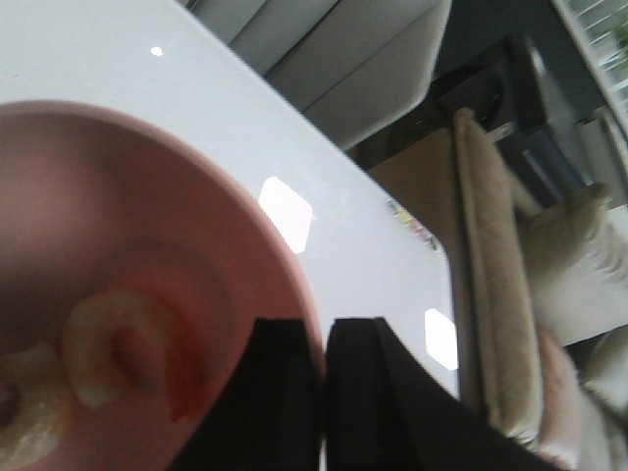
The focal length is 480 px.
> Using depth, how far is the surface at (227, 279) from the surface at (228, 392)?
Straight line: 0.075 m.
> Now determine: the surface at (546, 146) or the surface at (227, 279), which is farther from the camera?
Probably the surface at (546, 146).
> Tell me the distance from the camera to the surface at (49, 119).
The surface at (49, 119) sits about 0.127 m away.
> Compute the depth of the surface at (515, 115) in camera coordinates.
1.691 m or so.
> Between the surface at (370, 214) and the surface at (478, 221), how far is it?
I get 0.700 m.
